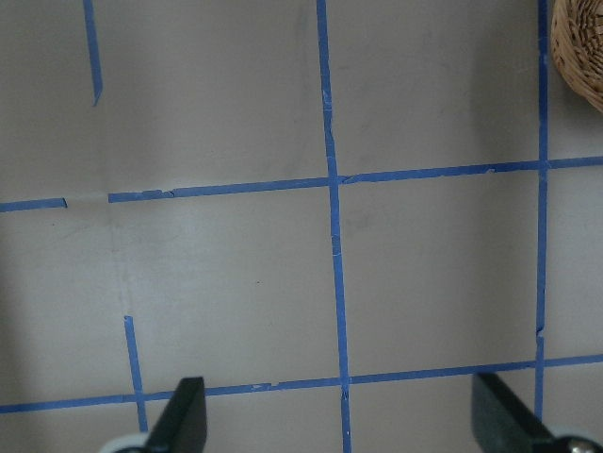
Estimate the distance between the camera and pixel (83, 380). I need it in cm. Answer: 51.6 cm
Pixel (332, 18) is how far from the camera? I need it in cm. Answer: 45.5 cm
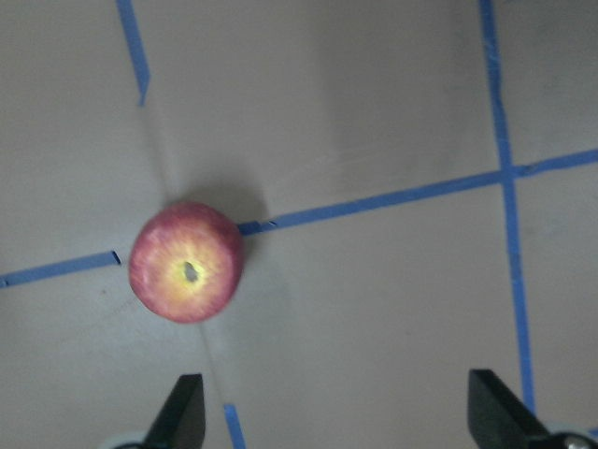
Estimate the distance between the camera and pixel (572, 274). I need it in cm. Answer: 34.5 cm
Pixel (25, 217) is how far from the camera? I need it in cm. Answer: 31.1 cm
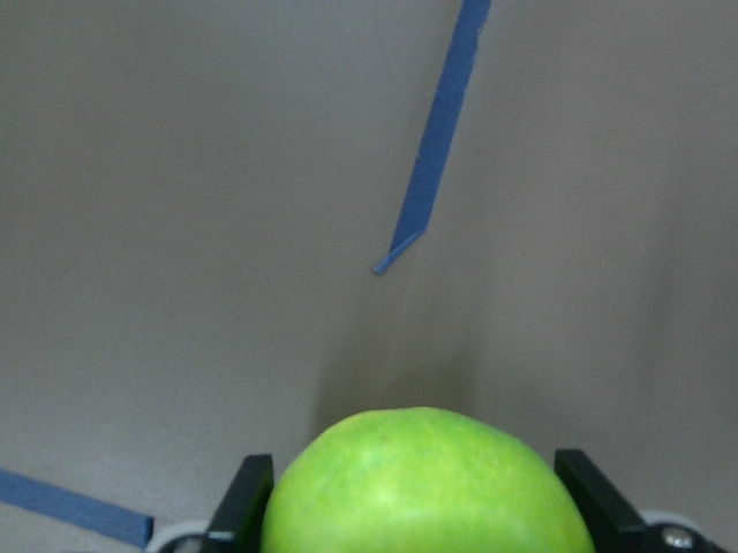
Estimate the distance between the camera and pixel (102, 342). I need it in cm. Answer: 18.3 cm
Pixel (256, 521) is how far from the camera? I need it in cm. Answer: 12.9 cm
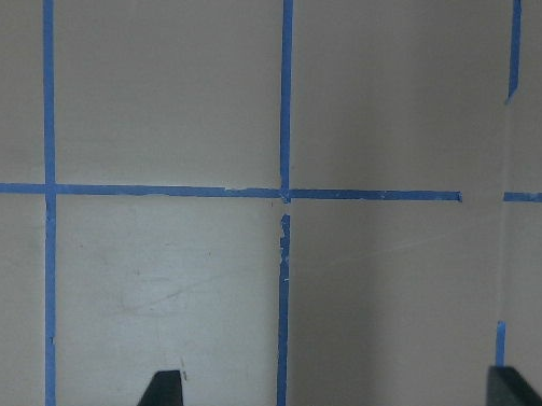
Estimate the distance between the camera and pixel (207, 339). I need it in cm. Answer: 54.5 cm
Pixel (101, 15) is how far from the camera? I need it in cm. Answer: 51.0 cm
